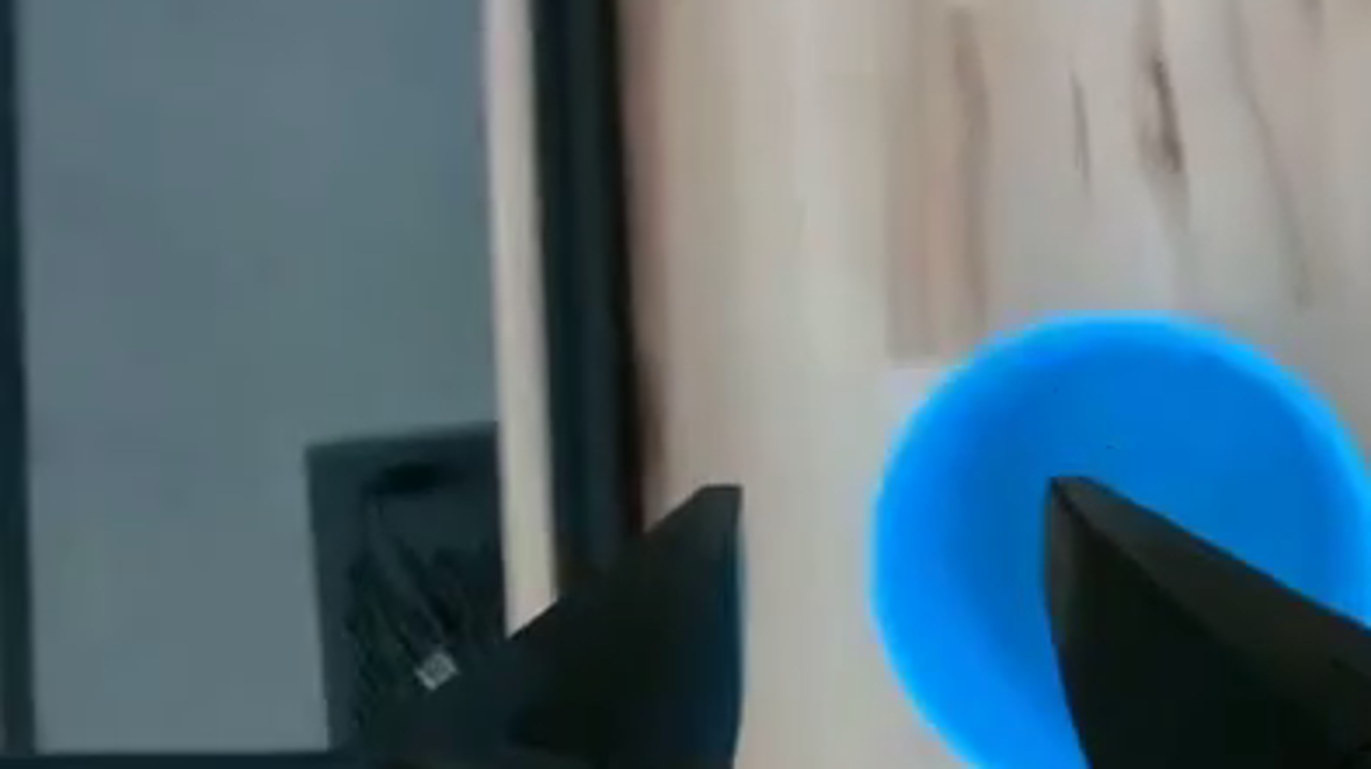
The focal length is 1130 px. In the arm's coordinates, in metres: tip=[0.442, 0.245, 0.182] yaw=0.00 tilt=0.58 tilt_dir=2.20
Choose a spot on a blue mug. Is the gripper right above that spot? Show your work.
Blue mug: at (1139, 405)
Spot straight below the gripper: (1097, 489)
Gap right in the picture ≈ 0.016 m
Gap up in the picture ≈ 0.017 m
Picture right, in the arm's axes = (cos(yaw), sin(yaw)) = (cos(0.00), sin(0.00)) = (1.000, 0.000)
Picture up, in the arm's axes = (-sin(yaw), cos(yaw)) = (0.000, 1.000)
Move = gap right × picture right + gap up × picture up = 0.016 × (1.000, 0.000) + 0.017 × (0.000, 1.000) = (0.016, 0.017) m
Goal = tip + move = (0.442, 0.245) + (0.016, 0.017) = (0.458, 0.262) m
Distance to move = √(0.016² + 0.017²) = 0.023 m
Lined up (within 0.02 m)? 0.023 ≥ 0.02, so no
